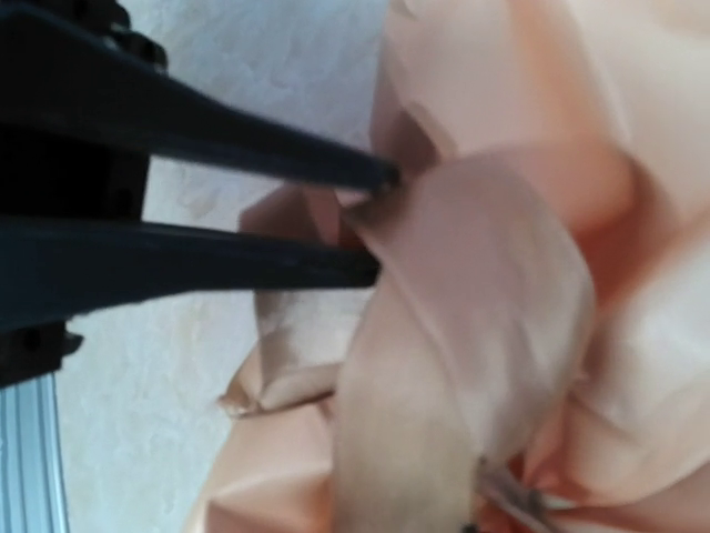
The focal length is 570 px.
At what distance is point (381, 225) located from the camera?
0.094 metres

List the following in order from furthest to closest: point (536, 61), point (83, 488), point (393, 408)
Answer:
point (83, 488), point (536, 61), point (393, 408)

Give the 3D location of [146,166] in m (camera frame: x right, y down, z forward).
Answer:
(-0.055, -0.027, 0.148)

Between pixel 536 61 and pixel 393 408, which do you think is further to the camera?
pixel 536 61

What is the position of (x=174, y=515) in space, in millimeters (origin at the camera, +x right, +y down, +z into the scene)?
(-70, 100, 211)

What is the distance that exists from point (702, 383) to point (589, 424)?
21 mm

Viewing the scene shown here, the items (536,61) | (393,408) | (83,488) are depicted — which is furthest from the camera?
(83,488)

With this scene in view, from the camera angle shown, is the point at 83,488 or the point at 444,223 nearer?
the point at 444,223

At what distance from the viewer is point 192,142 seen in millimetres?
93

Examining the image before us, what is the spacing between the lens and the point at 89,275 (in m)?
0.093

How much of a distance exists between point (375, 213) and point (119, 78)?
50mm

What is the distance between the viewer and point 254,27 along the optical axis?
30.4cm

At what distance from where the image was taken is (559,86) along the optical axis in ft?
0.333

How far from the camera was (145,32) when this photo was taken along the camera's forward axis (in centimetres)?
40.2

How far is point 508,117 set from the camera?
10.1 centimetres

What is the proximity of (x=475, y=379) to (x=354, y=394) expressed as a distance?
0.067 ft

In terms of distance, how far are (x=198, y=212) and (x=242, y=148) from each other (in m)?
0.185

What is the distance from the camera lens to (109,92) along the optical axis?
9.0cm

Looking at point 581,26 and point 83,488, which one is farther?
point 83,488

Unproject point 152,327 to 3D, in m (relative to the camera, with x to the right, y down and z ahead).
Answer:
(-0.094, 0.029, 0.262)

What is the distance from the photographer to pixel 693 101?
8.6 cm

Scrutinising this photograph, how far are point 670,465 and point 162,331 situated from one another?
225 millimetres

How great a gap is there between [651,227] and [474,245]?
0.130ft
